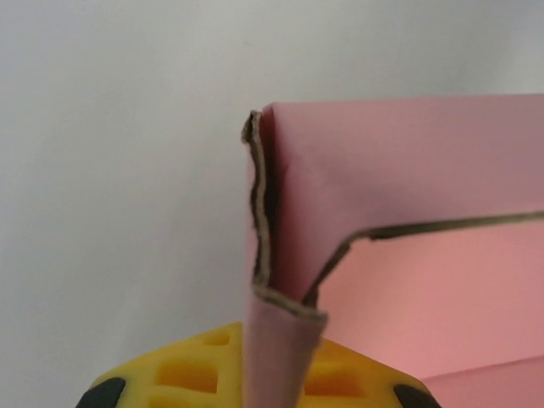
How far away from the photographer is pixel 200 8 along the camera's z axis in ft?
0.919

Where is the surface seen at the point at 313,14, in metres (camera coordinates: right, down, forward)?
(0.028, -0.130, 0.259)

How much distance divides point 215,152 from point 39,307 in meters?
0.193

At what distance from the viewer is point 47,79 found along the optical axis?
1.021 ft

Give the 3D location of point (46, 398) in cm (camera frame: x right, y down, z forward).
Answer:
(-17.7, 15.4, 29.2)

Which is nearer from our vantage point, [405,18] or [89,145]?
[405,18]

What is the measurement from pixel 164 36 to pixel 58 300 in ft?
0.731

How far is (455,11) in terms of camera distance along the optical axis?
237 millimetres

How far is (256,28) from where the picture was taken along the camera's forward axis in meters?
0.268

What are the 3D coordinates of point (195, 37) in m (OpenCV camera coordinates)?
(-0.058, -0.125, 0.280)

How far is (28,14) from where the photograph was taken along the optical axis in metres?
0.320

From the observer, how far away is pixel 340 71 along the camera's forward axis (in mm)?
252

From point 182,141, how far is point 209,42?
7.6 centimetres

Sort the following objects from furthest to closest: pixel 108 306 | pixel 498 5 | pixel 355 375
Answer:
pixel 108 306 > pixel 498 5 > pixel 355 375

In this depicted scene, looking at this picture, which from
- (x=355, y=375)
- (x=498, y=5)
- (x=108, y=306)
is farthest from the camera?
(x=108, y=306)

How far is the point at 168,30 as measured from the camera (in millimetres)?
286

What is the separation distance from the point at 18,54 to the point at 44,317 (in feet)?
0.740

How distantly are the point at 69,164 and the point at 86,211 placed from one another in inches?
1.66

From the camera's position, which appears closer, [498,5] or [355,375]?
[355,375]

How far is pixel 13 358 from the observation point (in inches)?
11.93

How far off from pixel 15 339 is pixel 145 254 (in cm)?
14.0

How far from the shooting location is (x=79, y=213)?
0.969ft

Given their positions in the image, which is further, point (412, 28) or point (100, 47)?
point (100, 47)
